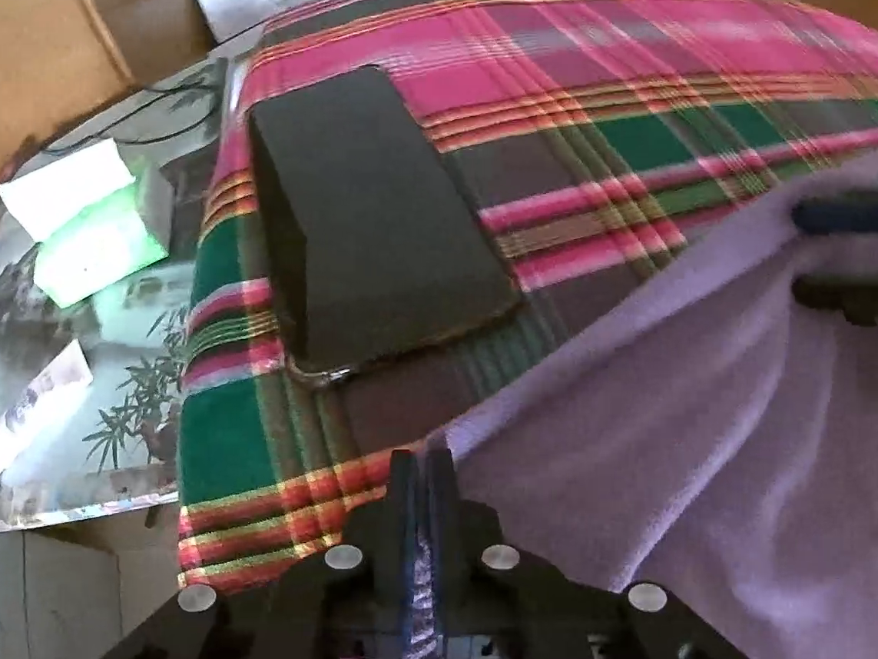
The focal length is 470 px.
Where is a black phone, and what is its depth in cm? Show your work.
Pixel: (372, 214)
Endpoints: (267, 252), (464, 183)
Size in the image = sqrt((464 - 267)^2 + (252 - 183)^2) = 209 px
Physical size ≈ 8.1 cm
Depth = focal length * physical size / size in the image = 470 * 8.1 / 209 = 18.2 cm
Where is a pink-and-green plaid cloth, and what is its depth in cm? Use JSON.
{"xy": [619, 54], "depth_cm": 23.1}
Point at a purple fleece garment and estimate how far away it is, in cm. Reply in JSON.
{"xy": [771, 454], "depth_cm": 11.8}
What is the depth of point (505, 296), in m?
0.15
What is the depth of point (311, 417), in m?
0.15
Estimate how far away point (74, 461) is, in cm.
29.7
